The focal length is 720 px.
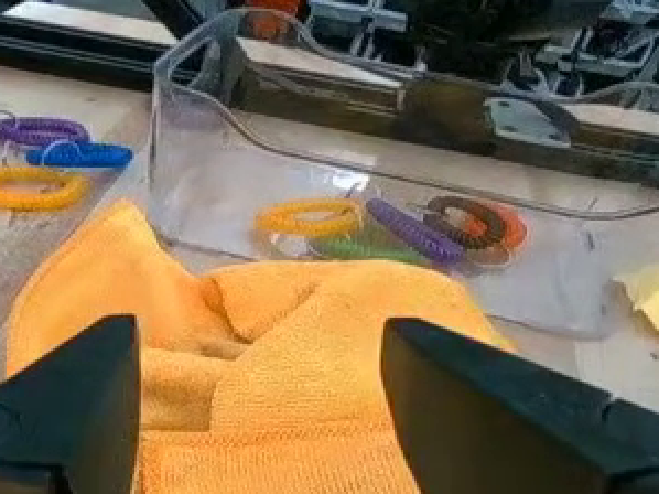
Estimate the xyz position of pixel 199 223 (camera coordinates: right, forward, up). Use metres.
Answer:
(-0.067, 0.359, 0.012)

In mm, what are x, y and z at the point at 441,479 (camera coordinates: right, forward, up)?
(13, 90, -28)

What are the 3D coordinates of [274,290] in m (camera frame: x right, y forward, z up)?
(-0.025, 0.309, -0.018)

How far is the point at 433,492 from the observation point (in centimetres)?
9.3

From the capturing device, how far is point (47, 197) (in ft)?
1.213

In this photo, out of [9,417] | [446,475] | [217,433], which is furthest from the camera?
[217,433]

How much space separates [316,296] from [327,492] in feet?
0.254

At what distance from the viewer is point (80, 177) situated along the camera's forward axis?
15.55 inches

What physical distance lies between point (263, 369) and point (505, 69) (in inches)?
12.65

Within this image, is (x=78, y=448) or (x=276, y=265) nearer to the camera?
(x=78, y=448)

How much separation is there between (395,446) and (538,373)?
0.613 ft

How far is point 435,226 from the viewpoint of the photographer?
350 mm

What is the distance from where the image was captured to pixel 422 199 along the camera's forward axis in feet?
1.118

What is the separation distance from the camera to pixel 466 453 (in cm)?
8.5

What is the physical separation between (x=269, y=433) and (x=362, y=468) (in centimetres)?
3.3

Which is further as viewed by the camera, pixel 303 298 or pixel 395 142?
pixel 395 142

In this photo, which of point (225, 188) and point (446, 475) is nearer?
point (446, 475)

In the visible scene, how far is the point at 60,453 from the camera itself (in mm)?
60

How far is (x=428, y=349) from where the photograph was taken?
0.305 ft

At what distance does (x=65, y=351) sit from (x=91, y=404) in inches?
0.62

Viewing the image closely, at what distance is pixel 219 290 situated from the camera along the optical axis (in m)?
0.314

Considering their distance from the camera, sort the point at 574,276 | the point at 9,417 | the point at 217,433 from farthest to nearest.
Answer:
the point at 574,276 → the point at 217,433 → the point at 9,417
